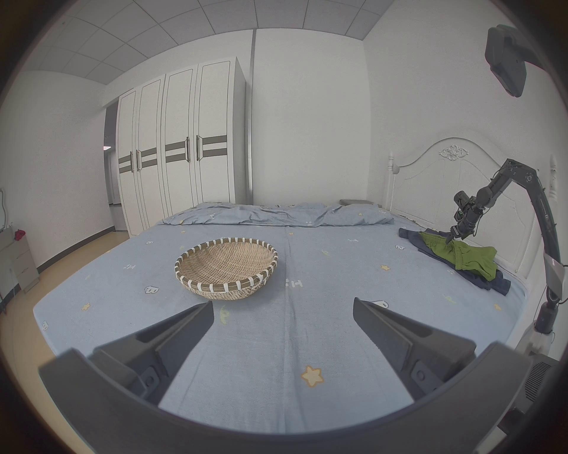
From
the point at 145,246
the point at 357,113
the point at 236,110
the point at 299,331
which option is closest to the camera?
the point at 299,331

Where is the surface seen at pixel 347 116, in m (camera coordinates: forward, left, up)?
(1.608, -0.809, 1.406)

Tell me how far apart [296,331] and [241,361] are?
0.119 metres

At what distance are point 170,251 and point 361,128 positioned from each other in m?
2.309

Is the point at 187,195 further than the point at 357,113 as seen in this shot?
No

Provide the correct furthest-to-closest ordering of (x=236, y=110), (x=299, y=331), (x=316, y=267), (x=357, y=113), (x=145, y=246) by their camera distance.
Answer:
(x=357, y=113) > (x=236, y=110) > (x=145, y=246) > (x=316, y=267) > (x=299, y=331)

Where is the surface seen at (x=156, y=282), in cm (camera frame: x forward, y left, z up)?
(36.9, 38.6, -16.9)

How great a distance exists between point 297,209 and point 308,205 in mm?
133

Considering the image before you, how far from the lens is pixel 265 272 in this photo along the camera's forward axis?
336 mm

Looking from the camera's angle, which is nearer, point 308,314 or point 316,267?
point 308,314

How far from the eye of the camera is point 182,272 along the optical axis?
13.73 inches

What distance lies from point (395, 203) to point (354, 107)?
4.460ft

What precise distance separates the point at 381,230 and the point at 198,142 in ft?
5.365

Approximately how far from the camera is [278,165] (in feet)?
5.899

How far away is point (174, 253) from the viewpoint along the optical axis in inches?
21.65

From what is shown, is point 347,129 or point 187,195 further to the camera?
point 347,129

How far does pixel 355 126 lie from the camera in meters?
1.646

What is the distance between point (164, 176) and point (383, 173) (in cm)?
234.2

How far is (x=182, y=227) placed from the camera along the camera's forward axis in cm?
84.8

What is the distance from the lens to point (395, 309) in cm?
29.4

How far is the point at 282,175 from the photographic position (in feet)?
6.023

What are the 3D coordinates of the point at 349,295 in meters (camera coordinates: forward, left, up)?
(0.358, -0.169, -0.176)

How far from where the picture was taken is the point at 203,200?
1384 mm
